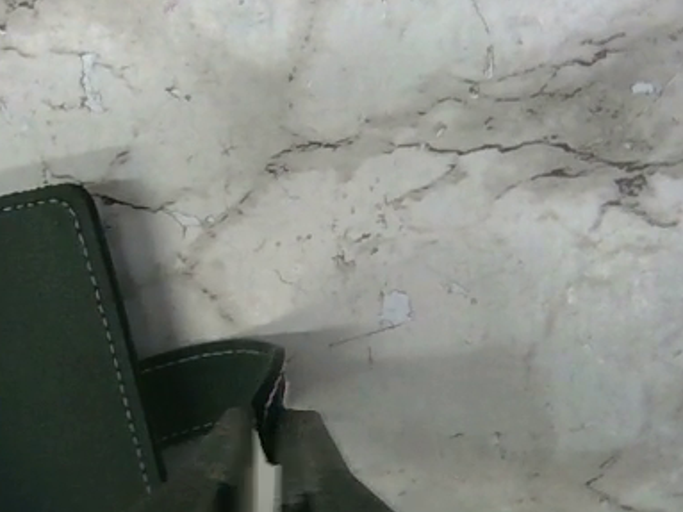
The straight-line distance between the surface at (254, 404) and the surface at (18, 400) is 5 centimeters.
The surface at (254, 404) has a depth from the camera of 17 centimeters.
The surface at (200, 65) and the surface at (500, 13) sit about 6 centimeters from each other.
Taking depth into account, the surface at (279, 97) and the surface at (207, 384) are 6 centimeters apart.
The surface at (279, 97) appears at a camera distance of 16 centimeters.
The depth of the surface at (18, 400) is 17 centimeters.
